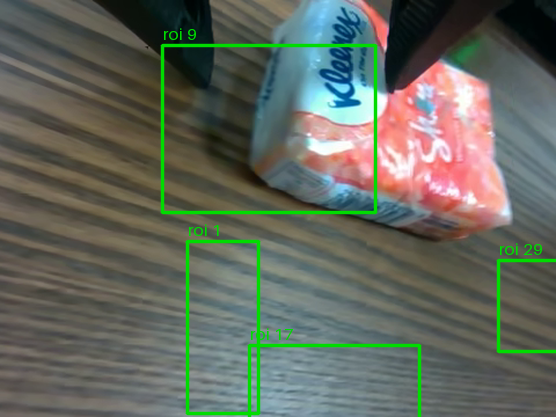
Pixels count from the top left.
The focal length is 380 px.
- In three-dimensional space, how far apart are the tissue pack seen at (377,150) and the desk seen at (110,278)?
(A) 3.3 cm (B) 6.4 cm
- B
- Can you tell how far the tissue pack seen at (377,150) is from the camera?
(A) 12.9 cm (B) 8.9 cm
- B
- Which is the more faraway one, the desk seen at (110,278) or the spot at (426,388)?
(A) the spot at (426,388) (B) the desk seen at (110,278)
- A
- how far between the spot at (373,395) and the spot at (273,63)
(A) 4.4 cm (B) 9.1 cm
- B
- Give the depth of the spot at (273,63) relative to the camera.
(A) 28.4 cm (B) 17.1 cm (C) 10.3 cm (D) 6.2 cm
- C
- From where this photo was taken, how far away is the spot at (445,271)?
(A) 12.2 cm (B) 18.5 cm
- A
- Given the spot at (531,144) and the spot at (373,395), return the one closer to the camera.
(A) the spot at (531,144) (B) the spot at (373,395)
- B
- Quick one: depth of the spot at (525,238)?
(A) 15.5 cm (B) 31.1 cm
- A
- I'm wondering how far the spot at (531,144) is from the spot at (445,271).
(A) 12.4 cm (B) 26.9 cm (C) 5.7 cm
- A
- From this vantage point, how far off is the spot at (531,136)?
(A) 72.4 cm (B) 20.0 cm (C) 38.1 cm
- B
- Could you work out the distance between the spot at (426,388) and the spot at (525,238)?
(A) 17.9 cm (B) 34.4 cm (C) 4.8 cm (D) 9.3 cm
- D
